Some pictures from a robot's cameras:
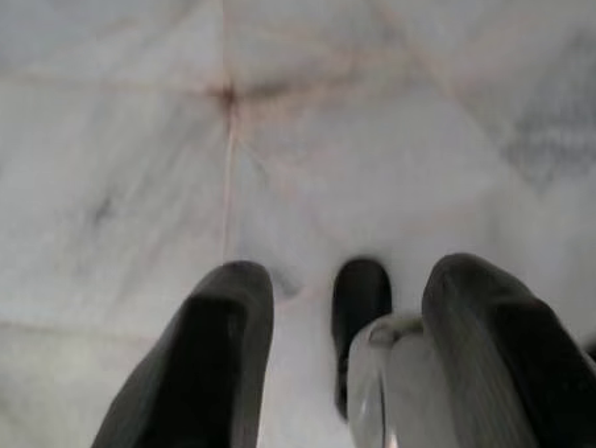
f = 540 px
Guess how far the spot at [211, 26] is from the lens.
Close to 71.2 cm.
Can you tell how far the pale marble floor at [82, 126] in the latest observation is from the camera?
72.0 cm or so.
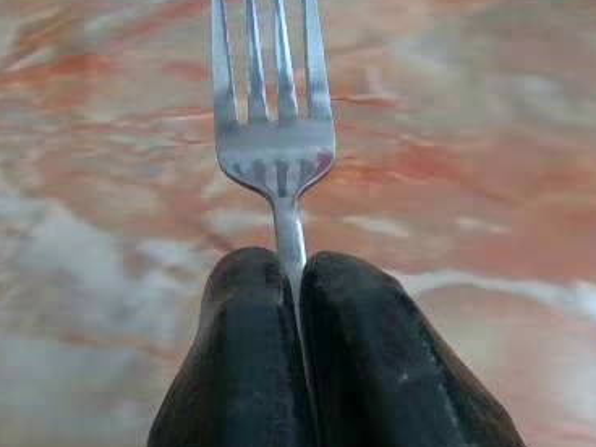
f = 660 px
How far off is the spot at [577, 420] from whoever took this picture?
17.4 cm, roughly.
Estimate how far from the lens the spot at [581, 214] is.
Close to 23.9 cm.
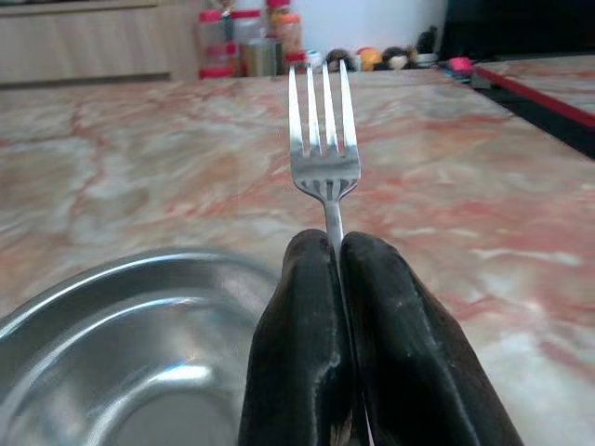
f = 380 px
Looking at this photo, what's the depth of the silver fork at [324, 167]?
Its depth is about 13.0 cm.
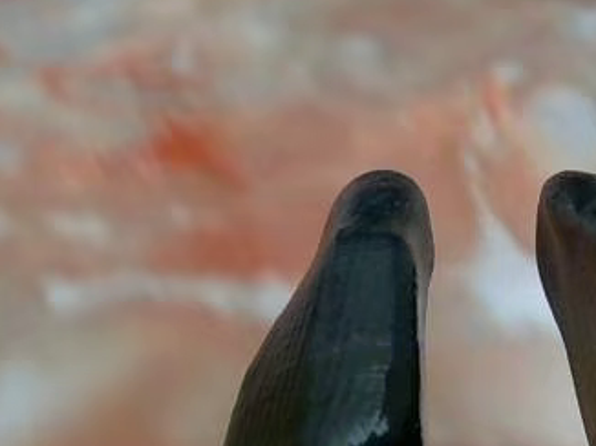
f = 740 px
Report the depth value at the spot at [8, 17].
Close to 36.6 cm.
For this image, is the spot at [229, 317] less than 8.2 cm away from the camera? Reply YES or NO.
NO
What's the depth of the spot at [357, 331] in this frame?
6.5 cm, roughly.
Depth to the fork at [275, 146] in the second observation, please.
I'd estimate 13.0 cm.
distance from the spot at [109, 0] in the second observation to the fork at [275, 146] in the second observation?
Around 29.5 cm, point to point.
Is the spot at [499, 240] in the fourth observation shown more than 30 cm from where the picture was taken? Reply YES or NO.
NO
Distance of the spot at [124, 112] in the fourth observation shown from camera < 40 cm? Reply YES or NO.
YES
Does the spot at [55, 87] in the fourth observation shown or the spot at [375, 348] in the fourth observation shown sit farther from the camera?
The spot at [55, 87] in the fourth observation shown, it's more distant.
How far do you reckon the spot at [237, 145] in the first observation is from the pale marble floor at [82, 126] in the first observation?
roughly 20.9 cm
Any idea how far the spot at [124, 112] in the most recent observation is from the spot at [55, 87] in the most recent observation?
About 4.1 cm.
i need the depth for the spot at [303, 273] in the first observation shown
Approximately 68.1 cm.
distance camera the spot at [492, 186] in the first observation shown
Its depth is about 66.7 cm.
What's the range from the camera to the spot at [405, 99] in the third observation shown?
63.8 cm or so.
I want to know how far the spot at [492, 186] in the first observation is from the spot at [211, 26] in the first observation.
That's roughly 41.3 cm.
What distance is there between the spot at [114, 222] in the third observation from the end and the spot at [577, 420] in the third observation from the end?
Best guess: 15.3 cm.
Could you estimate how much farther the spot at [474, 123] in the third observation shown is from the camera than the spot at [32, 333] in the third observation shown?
I'd say 35.0 cm.
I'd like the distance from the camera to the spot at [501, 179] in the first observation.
Estimated at 66.7 cm.
